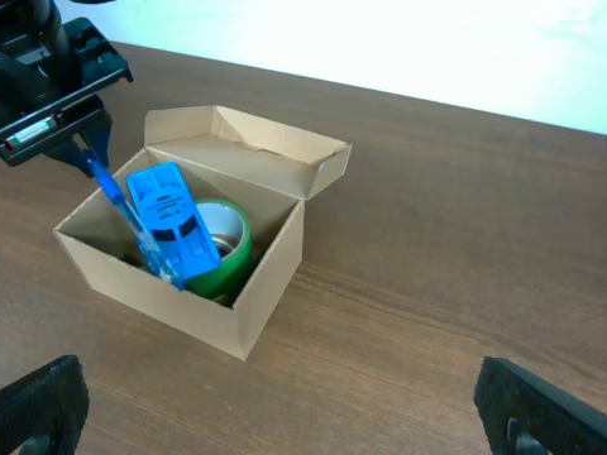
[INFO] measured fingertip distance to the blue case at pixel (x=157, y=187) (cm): 35.3
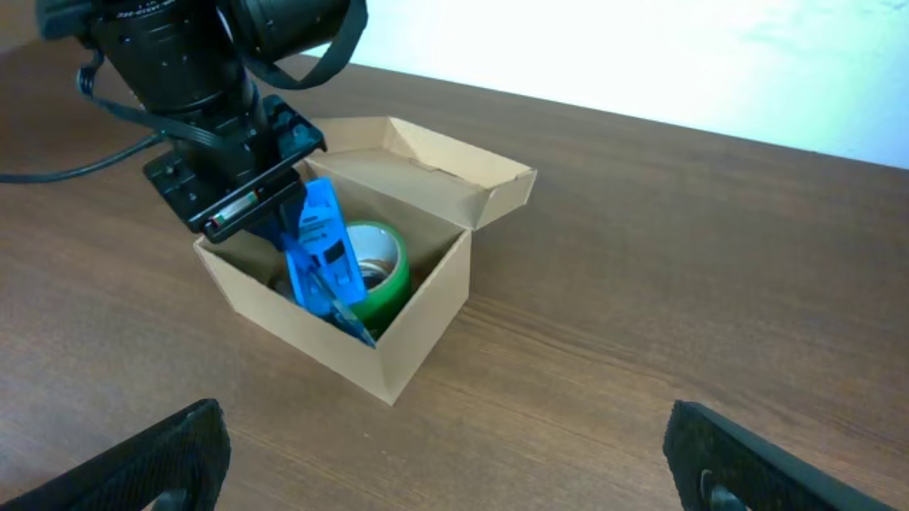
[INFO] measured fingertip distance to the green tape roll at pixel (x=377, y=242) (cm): 34.3
